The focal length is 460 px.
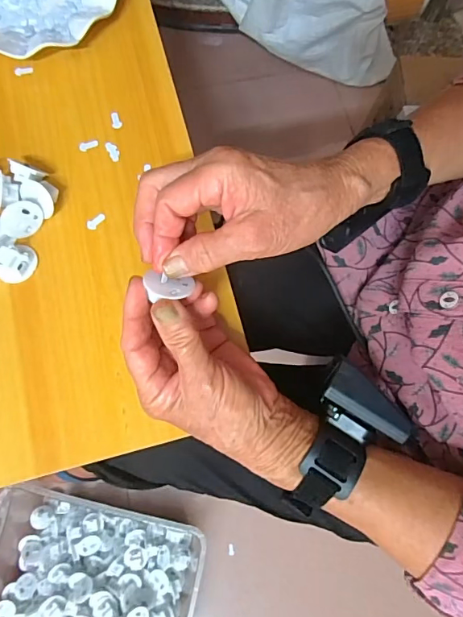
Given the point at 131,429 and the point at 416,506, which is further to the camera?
the point at 131,429

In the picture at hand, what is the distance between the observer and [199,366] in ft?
0.949

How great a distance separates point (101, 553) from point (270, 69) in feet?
3.317

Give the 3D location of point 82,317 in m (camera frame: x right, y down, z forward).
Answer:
(-0.120, 0.006, 0.364)

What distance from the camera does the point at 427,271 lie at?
333 mm

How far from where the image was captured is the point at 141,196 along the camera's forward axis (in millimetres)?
288

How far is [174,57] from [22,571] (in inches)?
41.55

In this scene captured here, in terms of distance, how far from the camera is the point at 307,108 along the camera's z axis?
1001 millimetres

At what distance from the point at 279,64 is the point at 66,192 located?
82.6cm

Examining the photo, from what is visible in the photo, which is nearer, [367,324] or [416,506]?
[416,506]

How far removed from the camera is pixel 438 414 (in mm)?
367

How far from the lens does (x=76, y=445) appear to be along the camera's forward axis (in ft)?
1.111

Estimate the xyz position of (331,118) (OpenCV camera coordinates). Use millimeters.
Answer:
(218, -425, 995)

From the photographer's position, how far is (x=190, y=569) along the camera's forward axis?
72.2 cm

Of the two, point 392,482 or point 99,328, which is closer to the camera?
point 392,482

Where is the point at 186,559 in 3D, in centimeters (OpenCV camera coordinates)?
(-7.0, 36.9, 70.3)

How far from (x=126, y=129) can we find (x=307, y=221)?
0.224 metres

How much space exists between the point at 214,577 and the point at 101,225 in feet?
2.111

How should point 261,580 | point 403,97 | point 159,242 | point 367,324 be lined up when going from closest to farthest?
1. point 159,242
2. point 367,324
3. point 403,97
4. point 261,580

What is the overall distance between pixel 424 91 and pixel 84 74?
0.480m

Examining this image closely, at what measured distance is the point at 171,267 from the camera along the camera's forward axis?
11.16 inches

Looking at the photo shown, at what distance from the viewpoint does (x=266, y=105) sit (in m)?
1.007

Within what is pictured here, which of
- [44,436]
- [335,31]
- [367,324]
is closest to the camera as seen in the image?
[44,436]
